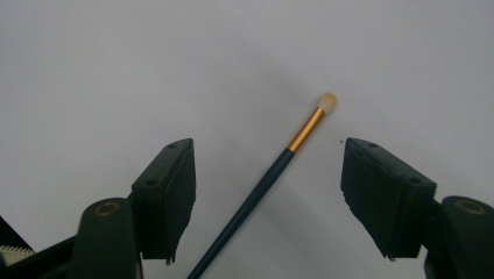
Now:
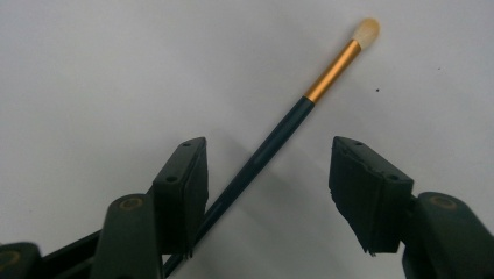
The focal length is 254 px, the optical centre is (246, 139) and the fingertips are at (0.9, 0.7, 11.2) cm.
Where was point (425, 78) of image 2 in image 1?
[376, 132]
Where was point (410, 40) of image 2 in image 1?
[361, 106]
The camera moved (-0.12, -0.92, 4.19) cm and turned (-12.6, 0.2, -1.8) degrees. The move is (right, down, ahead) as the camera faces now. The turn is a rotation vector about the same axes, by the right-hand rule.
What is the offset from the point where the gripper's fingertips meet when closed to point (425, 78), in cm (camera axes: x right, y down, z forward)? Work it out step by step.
Same point in image 1: (376, 132)
Lens distortion: small
With the camera's turn undone = (376, 132) rotated by (12.6, -0.2, 1.8) degrees = (380, 79)
Disparity in x = 380 − 425 = -45 px
Pixels from centre = 380 − 246 = 134 px
Depth = (focal length × move right − pixels from centre × move ahead) / disparity = (254 × (-0.12) − 134 × 4.19) / (-45) = (-30.48 − 561.46) / (-45) = -591.94 / (-45) = 13.2 cm
Right of the camera = (x − centre x) × depth / focal length = (425 − 246) × 13.2 / 254 = 9.3 cm
Down from the camera = (y − centre y) × depth / focal length = (78 − 139) × 13.2 / 254 = -3.2 cm
From the fingertips = (right, down, depth) − fingertips = (9.3, -3.2, 13.2) − (0.9, 0.7, 11.2) = (8.4, -3.9, 2.0) cm
Would the fingertips close on that exact spot? no
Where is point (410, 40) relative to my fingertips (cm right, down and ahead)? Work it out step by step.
Same point in image 1: (361, 106)
Lens distortion: small
With the camera's turn undone = (361, 106) rotated by (12.6, -0.2, 1.8) degrees = (368, 51)
Disparity in x = 368 − 410 = -42 px
Pixels from centre = 368 − 246 = 122 px
Depth = (focal length × move right − pixels from centre × move ahead) / disparity = (254 × (-0.12) − 122 × 4.19) / (-42) = (-30.48 − 511.18) / (-42) = -541.66 / (-42) = 12.9 cm
Right of the camera = (x − centre x) × depth / focal length = (410 − 246) × 12.9 / 254 = 8.3 cm
Down from the camera = (y − centre y) × depth / focal length = (40 − 139) × 12.9 / 254 = -5.0 cm
From the fingertips = (right, down, depth) − fingertips = (8.3, -5.0, 12.9) − (0.9, 0.7, 11.2) = (7.4, -5.7, 1.7) cm
Would the fingertips close on that exact spot? no
